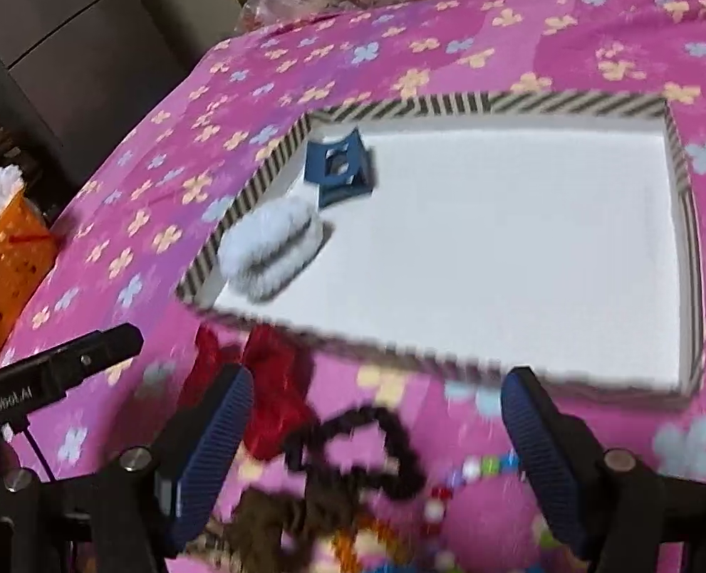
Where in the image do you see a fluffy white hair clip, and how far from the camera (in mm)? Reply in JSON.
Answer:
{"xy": [273, 246], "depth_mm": 303}

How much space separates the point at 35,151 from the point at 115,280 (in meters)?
1.15

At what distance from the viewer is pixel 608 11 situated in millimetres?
395

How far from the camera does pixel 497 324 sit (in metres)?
0.23

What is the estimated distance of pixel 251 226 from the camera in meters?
0.31

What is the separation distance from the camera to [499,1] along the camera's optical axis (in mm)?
528

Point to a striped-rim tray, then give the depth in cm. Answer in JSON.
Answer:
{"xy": [687, 225], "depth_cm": 19.1}

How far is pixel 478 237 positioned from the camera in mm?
276

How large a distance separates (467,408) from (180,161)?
1.702 ft

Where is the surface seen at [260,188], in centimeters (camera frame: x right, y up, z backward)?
(-8.2, 8.4, -36.9)

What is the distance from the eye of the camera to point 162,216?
48.0 centimetres

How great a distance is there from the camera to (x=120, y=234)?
50.3 cm

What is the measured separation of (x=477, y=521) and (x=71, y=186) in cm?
148.9

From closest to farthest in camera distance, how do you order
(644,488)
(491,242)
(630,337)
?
1. (644,488)
2. (630,337)
3. (491,242)

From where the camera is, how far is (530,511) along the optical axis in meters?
0.17

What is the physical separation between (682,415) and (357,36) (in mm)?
667

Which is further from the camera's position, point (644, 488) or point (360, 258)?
point (360, 258)

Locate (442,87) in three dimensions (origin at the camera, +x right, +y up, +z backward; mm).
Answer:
(89, 198, -397)
